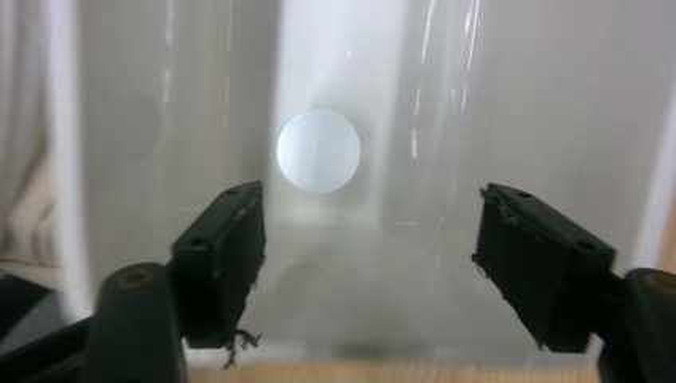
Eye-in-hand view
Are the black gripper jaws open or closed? Open
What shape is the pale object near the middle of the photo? Round, like a disc
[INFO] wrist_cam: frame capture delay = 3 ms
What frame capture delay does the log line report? The log line reports a frame capture delay of 3 ms.
distance camera the white plastic box at <517, 102>
No need to be exact. It's about 22 cm away.
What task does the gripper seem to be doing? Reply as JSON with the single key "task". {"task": "picking up or placing an item in a plastic box"}
